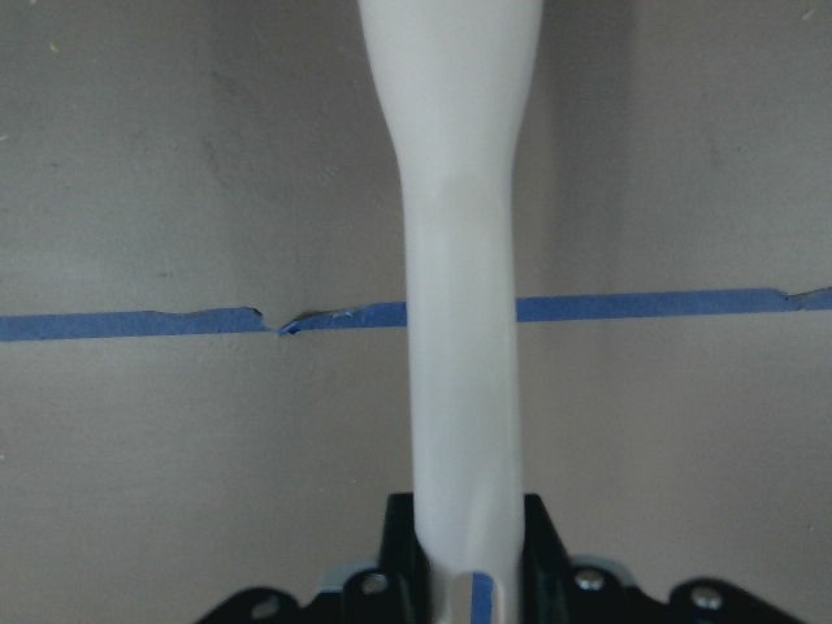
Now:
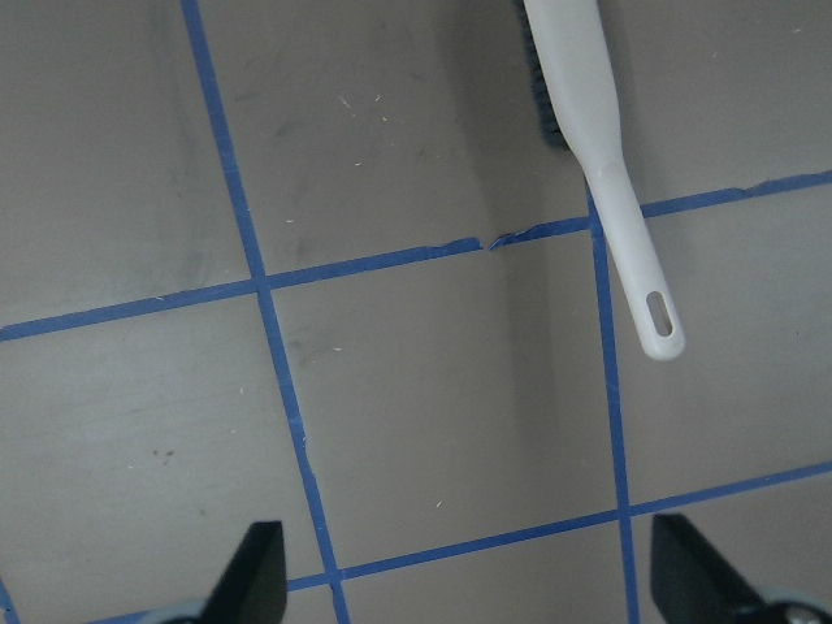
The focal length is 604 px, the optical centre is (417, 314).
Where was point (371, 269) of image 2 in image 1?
[44, 338]
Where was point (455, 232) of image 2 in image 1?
[211, 294]
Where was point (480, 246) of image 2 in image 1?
[262, 325]
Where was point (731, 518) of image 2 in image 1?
out of view
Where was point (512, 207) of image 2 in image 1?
[328, 265]
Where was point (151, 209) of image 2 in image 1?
out of view
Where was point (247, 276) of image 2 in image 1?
out of view
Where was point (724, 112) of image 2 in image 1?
[793, 143]
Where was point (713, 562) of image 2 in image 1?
on the gripper
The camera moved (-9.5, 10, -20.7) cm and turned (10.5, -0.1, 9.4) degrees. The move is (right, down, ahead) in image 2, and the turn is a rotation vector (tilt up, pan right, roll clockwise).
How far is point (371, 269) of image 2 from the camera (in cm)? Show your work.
In image 1: (44, 338)
Lens distortion: small
Without the rotation = (44, 338) rotated by (-10.5, 0.1, -9.4) degrees = (51, 514)
Parallax in x = 51 - 371 = -320 px
Pixels from centre = 51 - 417 = -366 px
Depth = (focal length * move right - pixels from centre * move ahead) / parallax = (604 * (-9.5) - (-366) * (-20.7)) / (-320) = (-5738 - 7576.2) / (-320) = -13314.2 / (-320) = 41.6 cm
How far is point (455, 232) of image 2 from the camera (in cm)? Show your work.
In image 1: (211, 294)
Lens distortion: small
Without the rotation = (211, 294) rotated by (-10.5, 0.1, -9.4) degrees = (218, 439)
Parallax in x = 218 - 455 = -237 px
Pixels from centre = 218 - 417 = -199 px
Depth = (focal length * move right - pixels from centre * move ahead) / parallax = (604 * (-9.5) - (-199) * (-20.7)) / (-237) = (-5738 - 4119.3) / (-237) = -9857.3 / (-237) = 41.6 cm
